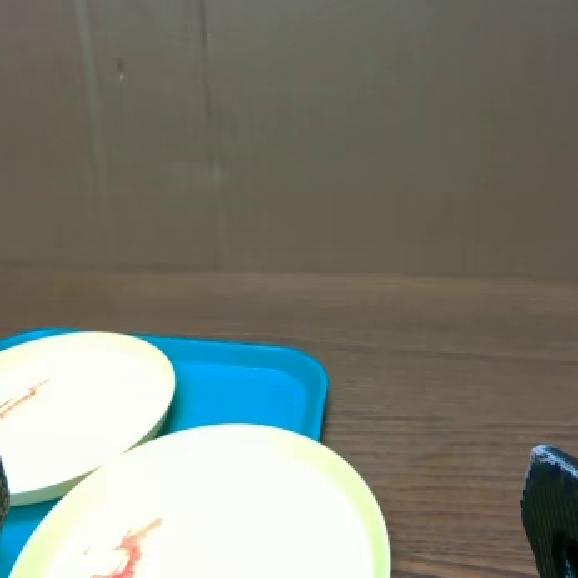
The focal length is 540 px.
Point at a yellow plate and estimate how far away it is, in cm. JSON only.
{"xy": [230, 500], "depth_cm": 31.1}
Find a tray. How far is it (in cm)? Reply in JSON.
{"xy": [245, 383], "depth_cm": 42.7}
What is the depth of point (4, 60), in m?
0.607
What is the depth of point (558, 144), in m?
0.527
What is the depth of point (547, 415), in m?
0.377
